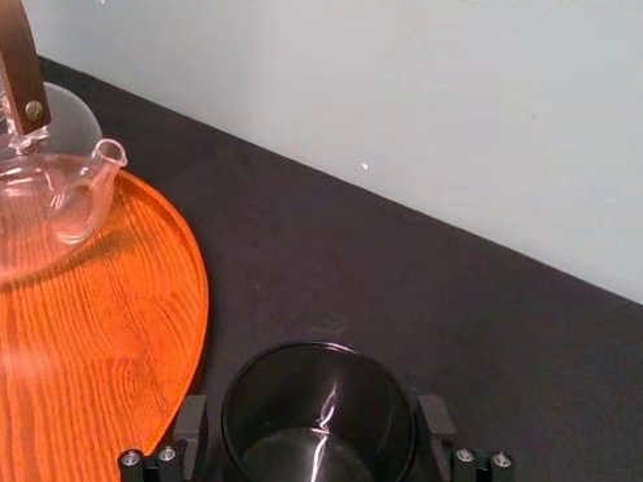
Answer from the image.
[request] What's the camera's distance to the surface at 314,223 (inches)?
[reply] 14.5 in
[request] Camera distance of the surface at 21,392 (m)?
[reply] 0.230 m
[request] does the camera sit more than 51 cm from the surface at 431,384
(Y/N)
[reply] N
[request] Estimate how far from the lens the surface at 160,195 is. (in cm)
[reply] 34.8 cm
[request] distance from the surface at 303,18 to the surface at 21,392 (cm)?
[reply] 30.0 cm
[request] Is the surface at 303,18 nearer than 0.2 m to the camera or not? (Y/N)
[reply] N
